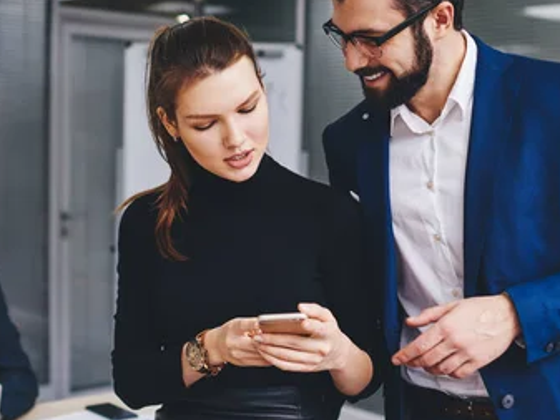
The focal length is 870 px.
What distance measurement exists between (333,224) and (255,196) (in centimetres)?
15

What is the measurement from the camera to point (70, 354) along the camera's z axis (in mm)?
5953

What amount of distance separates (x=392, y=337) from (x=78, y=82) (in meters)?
4.63

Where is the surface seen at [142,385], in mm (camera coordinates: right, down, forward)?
(-258, 330, 1602)

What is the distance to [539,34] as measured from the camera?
394cm

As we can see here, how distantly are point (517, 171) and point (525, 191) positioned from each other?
1.6 inches

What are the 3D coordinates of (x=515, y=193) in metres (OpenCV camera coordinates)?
(0.43, -0.03, 1.62)

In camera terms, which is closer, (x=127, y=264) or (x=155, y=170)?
(x=127, y=264)

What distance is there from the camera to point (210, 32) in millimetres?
1541

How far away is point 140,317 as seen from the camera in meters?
1.66

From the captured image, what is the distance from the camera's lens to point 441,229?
1.73 m

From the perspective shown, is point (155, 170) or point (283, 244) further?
point (155, 170)

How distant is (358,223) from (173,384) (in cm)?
46

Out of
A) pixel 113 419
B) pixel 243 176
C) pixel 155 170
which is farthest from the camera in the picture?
pixel 155 170

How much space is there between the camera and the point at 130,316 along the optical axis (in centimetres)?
166

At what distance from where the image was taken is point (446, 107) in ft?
5.71

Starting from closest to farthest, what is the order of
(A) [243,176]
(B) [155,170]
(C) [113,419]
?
(A) [243,176]
(C) [113,419]
(B) [155,170]

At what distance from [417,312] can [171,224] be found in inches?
21.1

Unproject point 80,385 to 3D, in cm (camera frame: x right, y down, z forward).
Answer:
(-141, 125, 604)

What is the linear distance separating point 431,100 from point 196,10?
4.84 m

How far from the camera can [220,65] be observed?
152 cm

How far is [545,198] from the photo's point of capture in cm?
162

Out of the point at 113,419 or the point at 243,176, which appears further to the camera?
the point at 113,419
